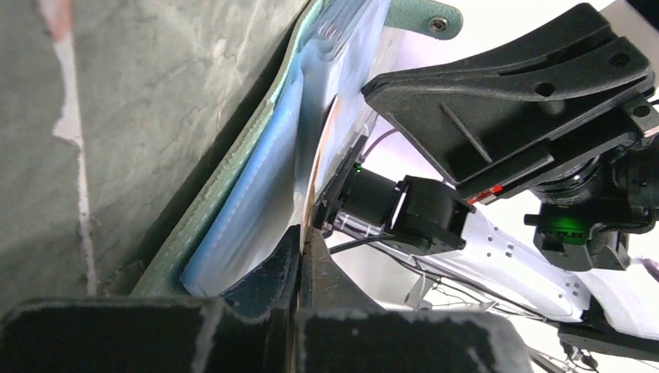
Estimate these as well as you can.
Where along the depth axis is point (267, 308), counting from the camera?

71 mm, roughly.

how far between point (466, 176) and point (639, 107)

About 83 mm, straight-line.

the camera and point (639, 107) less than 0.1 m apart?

No

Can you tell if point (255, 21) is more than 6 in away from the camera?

No

